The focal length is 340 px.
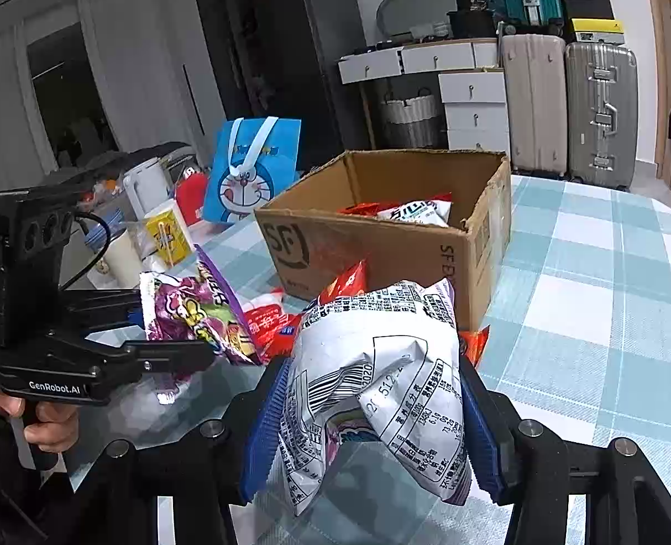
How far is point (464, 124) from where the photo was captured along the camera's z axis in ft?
5.542

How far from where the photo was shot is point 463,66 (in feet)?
4.817

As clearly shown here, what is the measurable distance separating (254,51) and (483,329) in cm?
282.7

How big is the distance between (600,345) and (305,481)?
26.1 centimetres

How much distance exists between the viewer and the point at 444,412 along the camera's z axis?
87 mm

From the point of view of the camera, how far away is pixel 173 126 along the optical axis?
3.099 m

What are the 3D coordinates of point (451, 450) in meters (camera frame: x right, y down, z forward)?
(0.033, 0.053, 0.086)

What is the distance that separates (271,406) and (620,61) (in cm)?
184.2

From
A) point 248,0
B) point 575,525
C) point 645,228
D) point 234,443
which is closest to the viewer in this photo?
point 234,443

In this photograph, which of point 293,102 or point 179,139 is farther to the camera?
point 179,139

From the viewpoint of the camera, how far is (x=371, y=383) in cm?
9.6

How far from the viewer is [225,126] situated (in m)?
0.801

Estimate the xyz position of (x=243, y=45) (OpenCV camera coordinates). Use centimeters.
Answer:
(-81.6, -187.9, 229.6)

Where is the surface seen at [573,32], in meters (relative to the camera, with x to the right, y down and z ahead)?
(1.123, -1.209, 1.039)

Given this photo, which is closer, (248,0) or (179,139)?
(248,0)

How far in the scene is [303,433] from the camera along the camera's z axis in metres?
0.096

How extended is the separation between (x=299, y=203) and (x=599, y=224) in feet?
1.299

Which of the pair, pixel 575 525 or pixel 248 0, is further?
pixel 248 0

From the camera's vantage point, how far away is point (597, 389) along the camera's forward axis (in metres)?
0.187

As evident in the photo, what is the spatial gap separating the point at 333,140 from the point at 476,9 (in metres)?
1.283

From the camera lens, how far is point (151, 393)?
0.303m

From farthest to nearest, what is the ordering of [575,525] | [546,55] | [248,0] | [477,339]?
1. [248,0]
2. [546,55]
3. [477,339]
4. [575,525]

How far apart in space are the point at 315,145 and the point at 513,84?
143.0 centimetres
